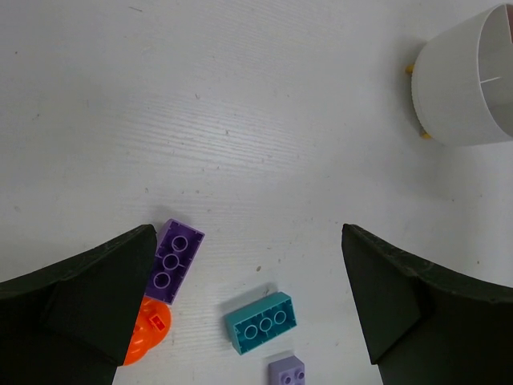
> Which direction, right or left, must x grow across the image so that the small purple brick at x=286, y=373 gets a smaller x than the long purple brick at x=173, y=261?
left
> Sweeping the long purple brick at x=173, y=261 farther from the small purple brick at x=286, y=373: fingers go on which side of the long purple brick at x=173, y=261, left or right, in the camera view?
right
